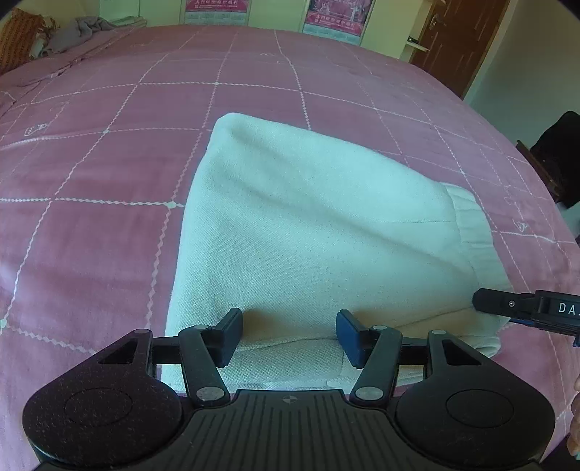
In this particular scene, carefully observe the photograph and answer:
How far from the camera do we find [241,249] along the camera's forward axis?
0.181 metres

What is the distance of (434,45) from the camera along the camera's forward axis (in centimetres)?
164.6

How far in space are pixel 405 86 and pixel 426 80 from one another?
356mm

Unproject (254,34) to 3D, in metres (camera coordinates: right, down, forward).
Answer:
(-0.135, -0.831, 0.780)

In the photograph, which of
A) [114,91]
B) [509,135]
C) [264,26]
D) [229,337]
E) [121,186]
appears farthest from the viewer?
[509,135]

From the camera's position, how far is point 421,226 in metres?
0.217

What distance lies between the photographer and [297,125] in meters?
0.371

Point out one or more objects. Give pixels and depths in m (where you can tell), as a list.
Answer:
- waistband [471, 232]
- pants [307, 232]: 0.198 m
- bed [108, 174]: 0.251 m
- orange pillow [17, 36]
- brown door [460, 40]
- gray cloth [76, 33]

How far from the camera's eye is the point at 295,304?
168 millimetres

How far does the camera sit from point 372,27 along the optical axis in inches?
50.12

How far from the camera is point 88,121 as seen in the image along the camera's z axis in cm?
30.5

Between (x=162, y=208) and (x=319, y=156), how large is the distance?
161 millimetres

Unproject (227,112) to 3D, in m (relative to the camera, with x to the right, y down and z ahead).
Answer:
(-0.093, -0.209, 0.361)

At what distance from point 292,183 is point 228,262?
97 mm

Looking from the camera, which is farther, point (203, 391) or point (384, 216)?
point (384, 216)

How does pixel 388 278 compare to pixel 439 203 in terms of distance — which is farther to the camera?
pixel 439 203

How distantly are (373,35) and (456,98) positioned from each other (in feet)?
3.206

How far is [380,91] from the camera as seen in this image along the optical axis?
535 mm
